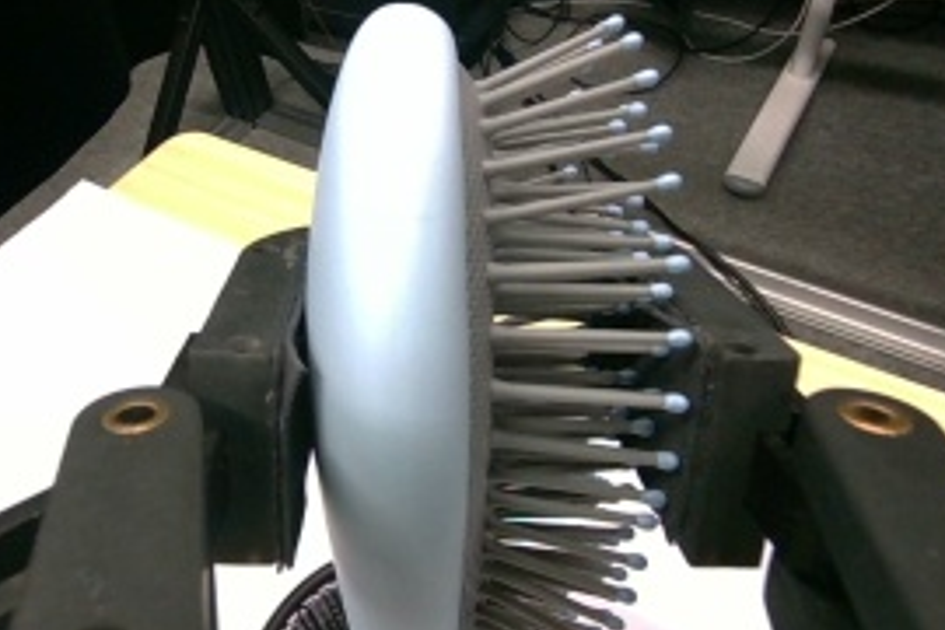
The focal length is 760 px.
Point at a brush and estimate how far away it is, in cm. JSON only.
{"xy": [519, 355], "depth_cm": 8.9}
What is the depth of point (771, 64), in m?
1.568
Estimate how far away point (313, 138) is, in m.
1.632
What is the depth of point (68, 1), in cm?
133.2
